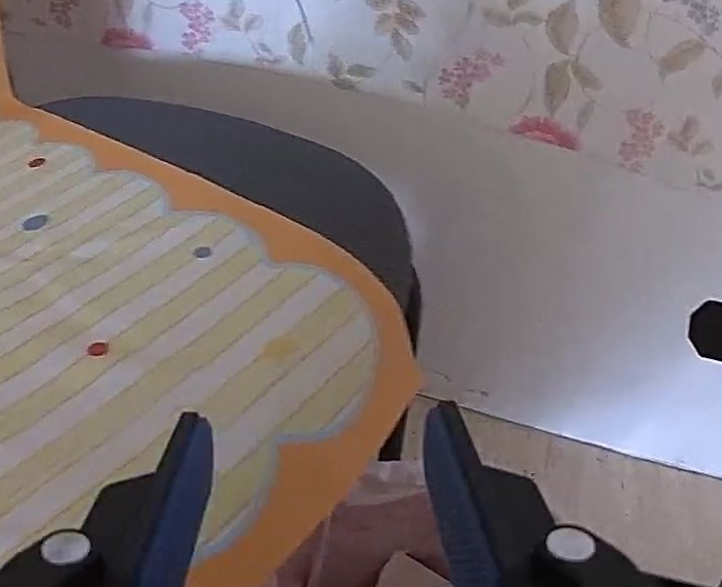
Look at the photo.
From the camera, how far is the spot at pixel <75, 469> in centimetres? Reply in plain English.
About 19.9 cm from the camera.

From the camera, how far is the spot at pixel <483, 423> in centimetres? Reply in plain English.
About 86.9 cm from the camera.

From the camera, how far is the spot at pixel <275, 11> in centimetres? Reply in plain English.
About 62.3 cm from the camera.

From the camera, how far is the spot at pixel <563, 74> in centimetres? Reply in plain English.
About 58.5 cm from the camera.

